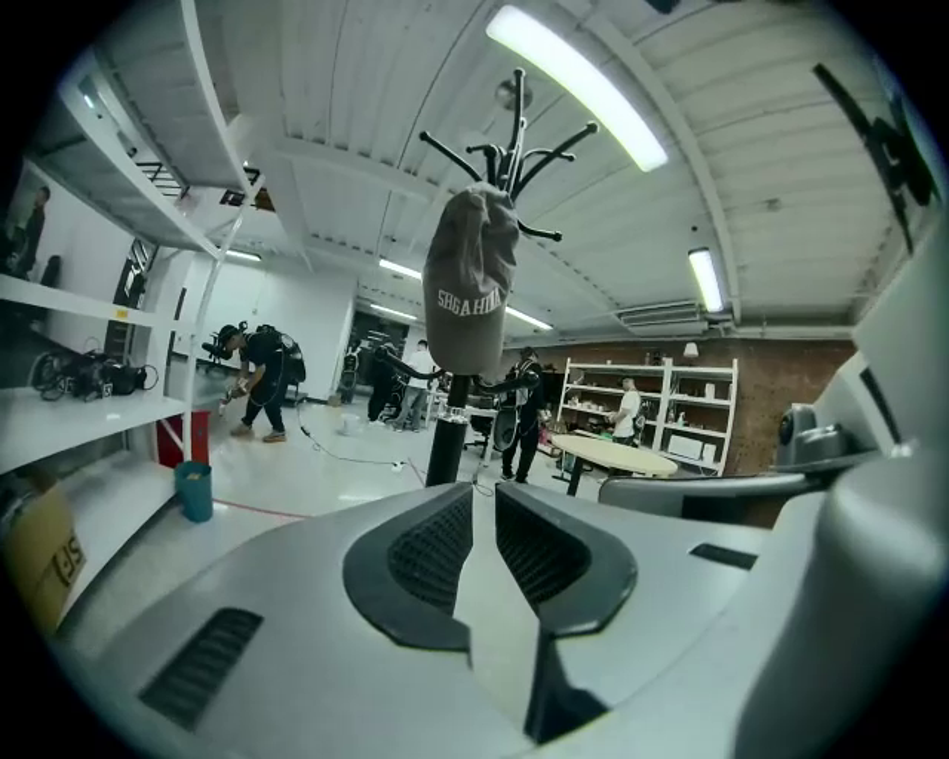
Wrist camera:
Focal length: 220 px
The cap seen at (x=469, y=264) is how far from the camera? Approx. 219 millimeters.
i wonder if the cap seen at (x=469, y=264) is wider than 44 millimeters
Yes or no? Yes.
